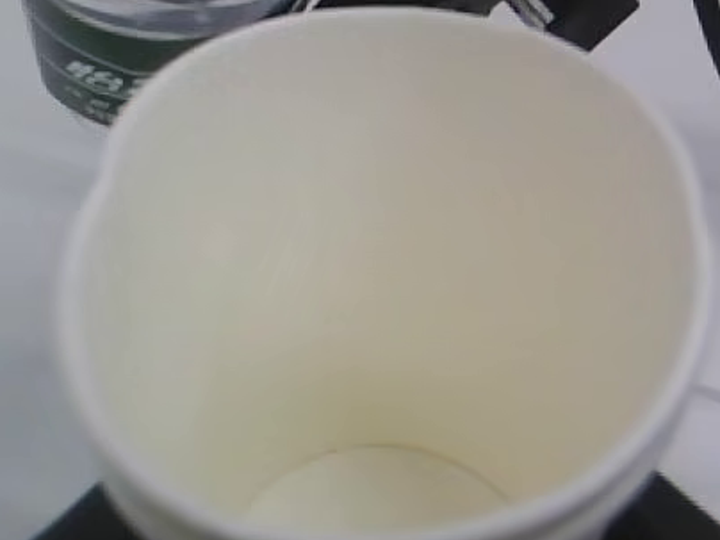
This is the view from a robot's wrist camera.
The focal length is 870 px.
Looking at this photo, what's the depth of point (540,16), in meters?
Approximately 0.159 meters.

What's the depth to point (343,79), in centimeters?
10.6 centimeters from the camera.

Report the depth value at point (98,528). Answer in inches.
Somewhere near 3.6 inches.

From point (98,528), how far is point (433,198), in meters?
About 0.057 meters, straight-line.

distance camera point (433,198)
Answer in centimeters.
The depth is 11.7 centimeters.

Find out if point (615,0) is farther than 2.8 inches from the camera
Yes.

